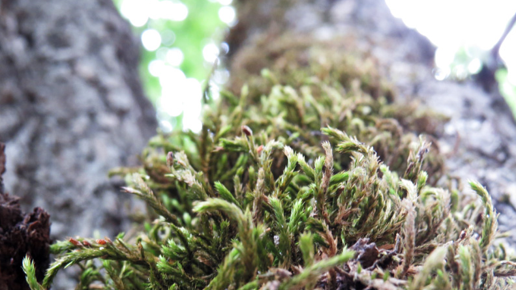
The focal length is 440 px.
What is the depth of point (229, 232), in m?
0.07
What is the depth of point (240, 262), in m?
0.06
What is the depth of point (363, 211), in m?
0.07
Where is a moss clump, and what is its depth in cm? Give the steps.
Position in the image: (291, 244)
Edges: (29, 275), (495, 216)
Size in the image = sqrt((495 - 29)^2 + (275 - 216)^2) = 470 px
Actual size ≈ 7.5 cm
Depth = focal length * actual size / size in the image = 440 * 7.5 / 470 = 7.0 cm
